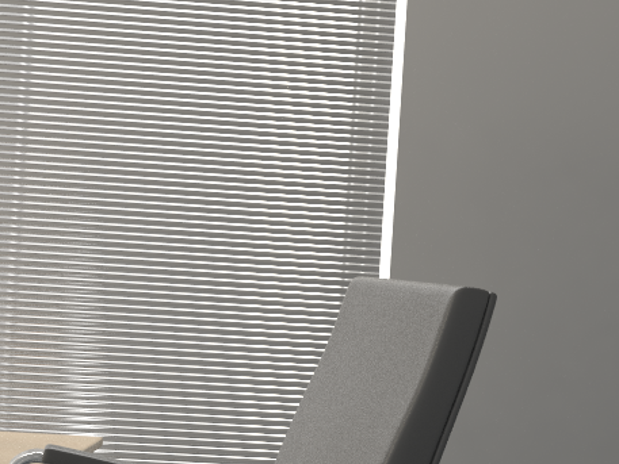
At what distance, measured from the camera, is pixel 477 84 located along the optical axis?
2945 mm

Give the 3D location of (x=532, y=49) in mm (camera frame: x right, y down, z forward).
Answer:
(551, -451, 2942)

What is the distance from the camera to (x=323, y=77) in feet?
9.95

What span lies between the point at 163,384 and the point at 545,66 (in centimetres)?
123

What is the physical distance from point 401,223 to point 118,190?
0.70 meters

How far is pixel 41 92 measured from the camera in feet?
10.0

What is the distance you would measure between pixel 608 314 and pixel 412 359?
5.60ft

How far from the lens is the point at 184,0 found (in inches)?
120

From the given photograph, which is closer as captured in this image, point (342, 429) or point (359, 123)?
point (342, 429)

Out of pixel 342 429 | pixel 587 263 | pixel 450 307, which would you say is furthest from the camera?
pixel 587 263

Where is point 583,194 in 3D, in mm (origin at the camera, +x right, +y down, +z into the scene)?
(676, -95, 2927)

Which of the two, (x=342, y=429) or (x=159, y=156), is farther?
(x=159, y=156)

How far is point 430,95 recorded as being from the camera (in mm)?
2948

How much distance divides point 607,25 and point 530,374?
886 mm

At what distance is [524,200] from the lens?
293 cm

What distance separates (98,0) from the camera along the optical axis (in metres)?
3.05

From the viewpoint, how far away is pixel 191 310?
3.03 meters

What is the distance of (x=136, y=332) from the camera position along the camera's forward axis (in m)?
3.03

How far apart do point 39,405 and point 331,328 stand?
2.42 ft

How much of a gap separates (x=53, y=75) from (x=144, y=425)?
0.89 m

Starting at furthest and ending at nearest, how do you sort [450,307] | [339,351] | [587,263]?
[587,263] > [339,351] > [450,307]

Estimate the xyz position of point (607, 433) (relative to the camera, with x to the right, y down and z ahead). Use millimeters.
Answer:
(738, 500, 2910)

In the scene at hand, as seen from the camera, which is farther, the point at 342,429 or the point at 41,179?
the point at 41,179
